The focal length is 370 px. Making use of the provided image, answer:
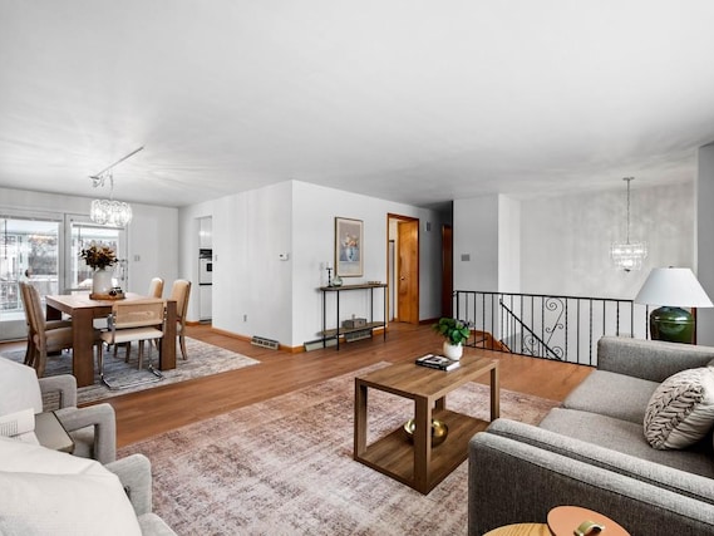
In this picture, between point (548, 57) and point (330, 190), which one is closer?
point (548, 57)

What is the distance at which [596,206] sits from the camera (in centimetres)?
623

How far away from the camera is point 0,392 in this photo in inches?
50.5

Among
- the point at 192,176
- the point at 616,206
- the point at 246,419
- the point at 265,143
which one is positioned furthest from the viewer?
the point at 616,206

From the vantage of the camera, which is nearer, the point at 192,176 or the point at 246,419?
the point at 246,419

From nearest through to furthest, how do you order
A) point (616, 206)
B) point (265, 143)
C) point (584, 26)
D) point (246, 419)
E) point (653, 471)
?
1. point (653, 471)
2. point (584, 26)
3. point (246, 419)
4. point (265, 143)
5. point (616, 206)

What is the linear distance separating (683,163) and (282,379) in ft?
16.9

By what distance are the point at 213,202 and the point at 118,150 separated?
9.78 ft

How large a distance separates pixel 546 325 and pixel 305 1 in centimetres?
685

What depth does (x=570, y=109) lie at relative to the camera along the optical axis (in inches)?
110

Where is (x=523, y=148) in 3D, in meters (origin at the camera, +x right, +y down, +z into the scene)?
(1.67, -1.19, 3.74)

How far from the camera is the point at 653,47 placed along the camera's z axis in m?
1.99

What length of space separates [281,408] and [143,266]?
216 inches

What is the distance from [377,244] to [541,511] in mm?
5612

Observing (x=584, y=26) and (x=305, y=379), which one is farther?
(x=305, y=379)

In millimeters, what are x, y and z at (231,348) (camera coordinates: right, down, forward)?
(-1781, 1142, 5329)

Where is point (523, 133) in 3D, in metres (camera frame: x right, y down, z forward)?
(1.47, -1.18, 3.30)

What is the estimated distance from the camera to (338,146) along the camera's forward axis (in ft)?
12.0

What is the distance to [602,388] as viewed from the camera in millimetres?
2233

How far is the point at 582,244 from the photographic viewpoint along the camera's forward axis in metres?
6.40

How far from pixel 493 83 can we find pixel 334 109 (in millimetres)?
1114

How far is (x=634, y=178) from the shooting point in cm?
513

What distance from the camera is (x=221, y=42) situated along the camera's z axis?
6.39ft
